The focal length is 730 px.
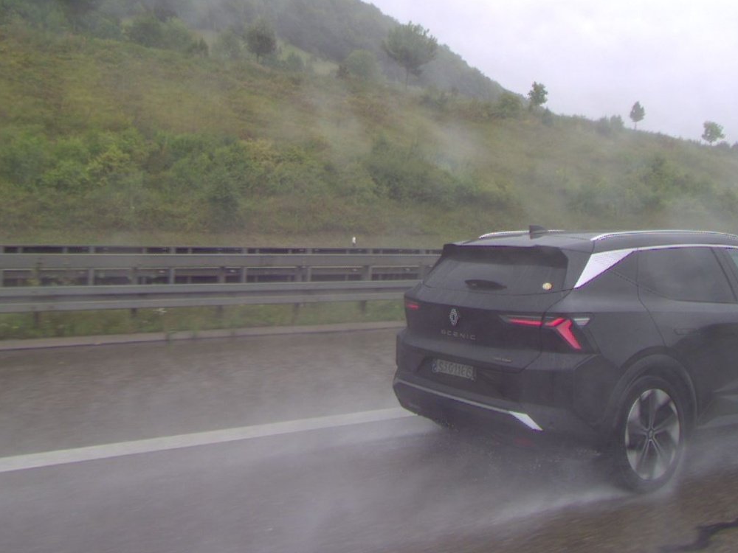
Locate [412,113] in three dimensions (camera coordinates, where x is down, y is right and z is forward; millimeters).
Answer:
(-14347, 3894, 66034)

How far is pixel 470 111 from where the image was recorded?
73.0m

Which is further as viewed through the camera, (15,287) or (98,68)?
(98,68)

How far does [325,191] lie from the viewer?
134ft

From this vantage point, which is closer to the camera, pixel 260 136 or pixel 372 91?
pixel 260 136

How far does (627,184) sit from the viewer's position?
206 ft

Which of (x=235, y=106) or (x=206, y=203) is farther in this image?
(x=235, y=106)

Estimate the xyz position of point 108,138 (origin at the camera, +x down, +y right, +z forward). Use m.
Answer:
(-6.99, -13.72, 37.09)

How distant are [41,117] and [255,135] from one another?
533 inches

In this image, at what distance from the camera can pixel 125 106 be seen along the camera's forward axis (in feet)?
148

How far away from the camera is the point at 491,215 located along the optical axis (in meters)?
46.6

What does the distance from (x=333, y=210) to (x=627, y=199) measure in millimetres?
29821

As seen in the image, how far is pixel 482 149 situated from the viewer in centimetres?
6239

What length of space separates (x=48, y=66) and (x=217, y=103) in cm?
1174

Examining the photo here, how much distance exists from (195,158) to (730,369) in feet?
118

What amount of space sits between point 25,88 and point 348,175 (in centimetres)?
2080

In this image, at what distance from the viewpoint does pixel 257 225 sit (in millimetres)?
35893

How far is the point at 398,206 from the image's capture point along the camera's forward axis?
43.0 meters

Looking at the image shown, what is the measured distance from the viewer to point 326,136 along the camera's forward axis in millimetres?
52118

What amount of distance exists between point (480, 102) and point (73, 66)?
43.9m

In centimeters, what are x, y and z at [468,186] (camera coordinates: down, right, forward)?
(-562, 631, 4721)

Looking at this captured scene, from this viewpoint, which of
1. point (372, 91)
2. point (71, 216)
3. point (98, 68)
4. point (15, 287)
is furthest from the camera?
point (372, 91)

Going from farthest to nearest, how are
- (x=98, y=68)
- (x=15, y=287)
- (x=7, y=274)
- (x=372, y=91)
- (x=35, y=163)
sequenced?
(x=372, y=91) → (x=98, y=68) → (x=35, y=163) → (x=7, y=274) → (x=15, y=287)
